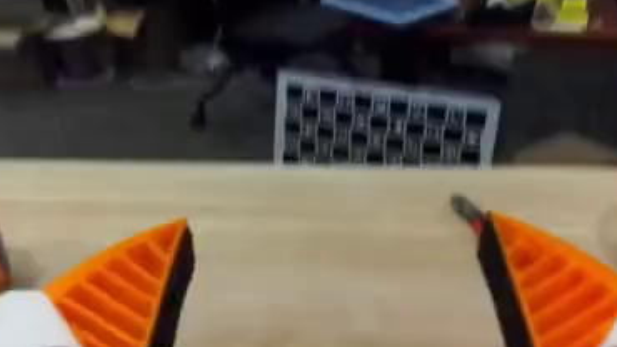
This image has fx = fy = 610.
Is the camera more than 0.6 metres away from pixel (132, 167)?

Yes

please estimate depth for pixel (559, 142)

It's about 230.8 centimetres away.

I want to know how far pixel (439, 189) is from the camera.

The depth is 69.9 centimetres.

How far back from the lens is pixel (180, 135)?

About 282.7 centimetres.

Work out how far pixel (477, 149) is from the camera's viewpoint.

Roughly 159.1 centimetres.

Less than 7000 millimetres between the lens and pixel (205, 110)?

Yes

